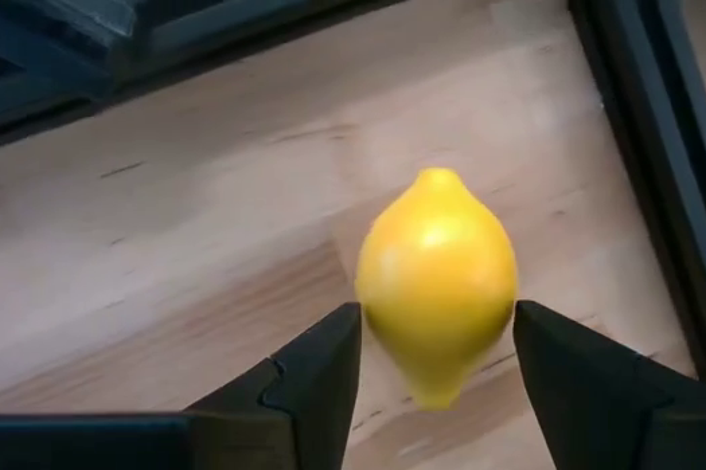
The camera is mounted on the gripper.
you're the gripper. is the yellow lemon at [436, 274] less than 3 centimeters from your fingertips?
Yes.
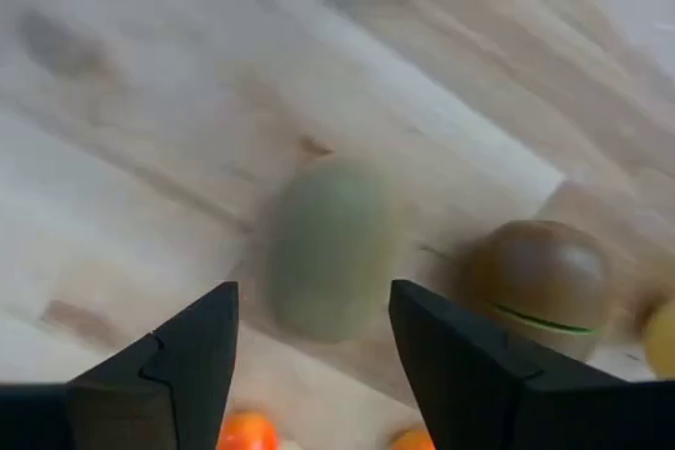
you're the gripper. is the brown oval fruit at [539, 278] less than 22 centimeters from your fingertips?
Yes.
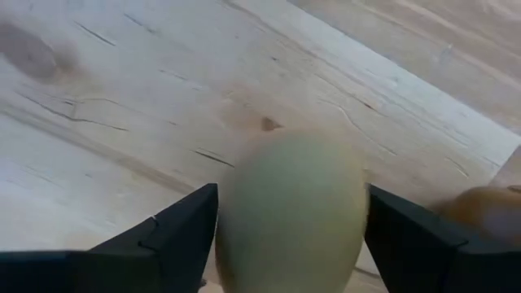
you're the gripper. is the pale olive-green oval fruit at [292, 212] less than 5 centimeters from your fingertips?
Yes.
